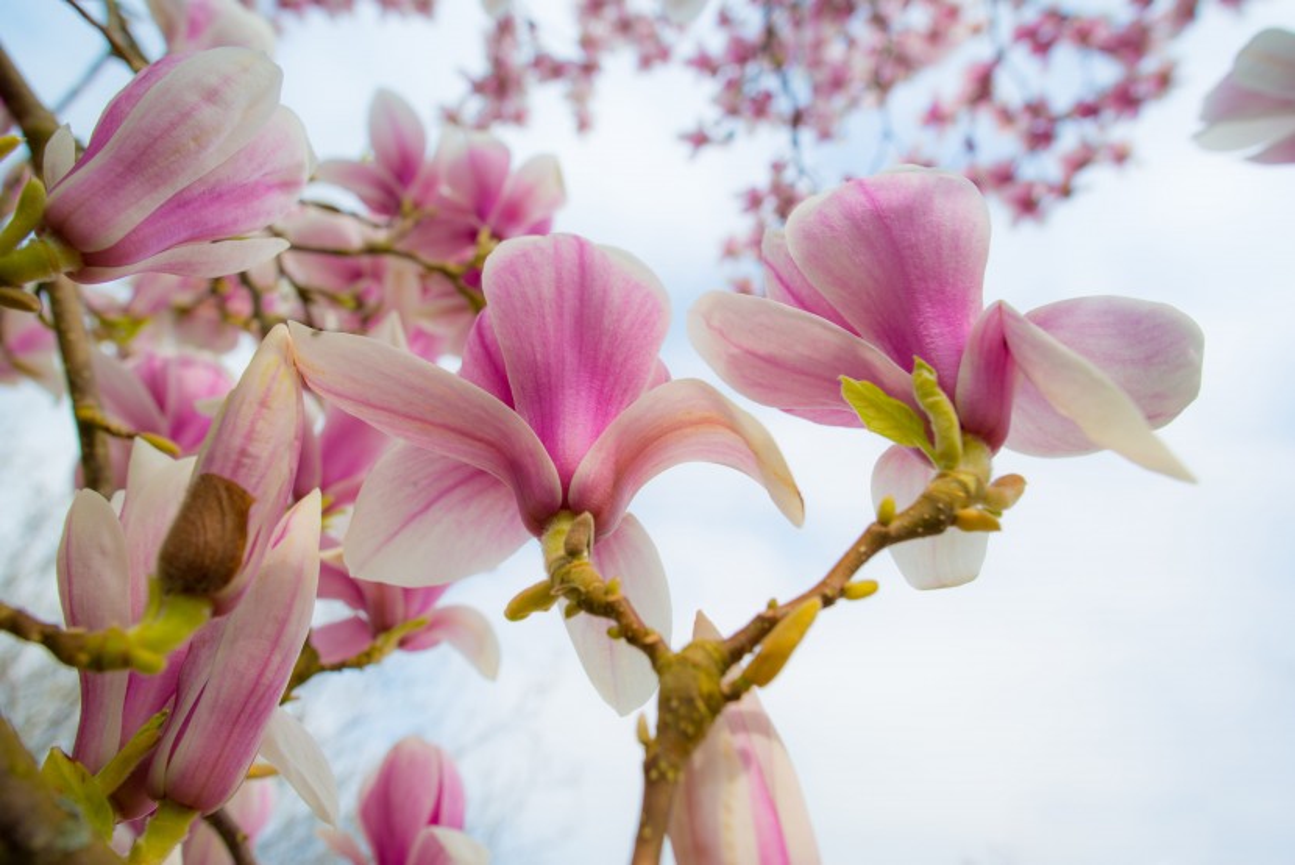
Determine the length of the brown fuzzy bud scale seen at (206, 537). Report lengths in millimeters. 24
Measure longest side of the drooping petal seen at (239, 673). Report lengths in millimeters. 82
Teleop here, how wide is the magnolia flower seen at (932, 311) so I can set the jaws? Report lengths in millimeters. 132
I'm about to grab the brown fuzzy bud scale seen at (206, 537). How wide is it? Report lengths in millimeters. 15
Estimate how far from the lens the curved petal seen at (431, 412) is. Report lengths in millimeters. 285
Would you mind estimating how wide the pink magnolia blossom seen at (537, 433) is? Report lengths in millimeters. 131
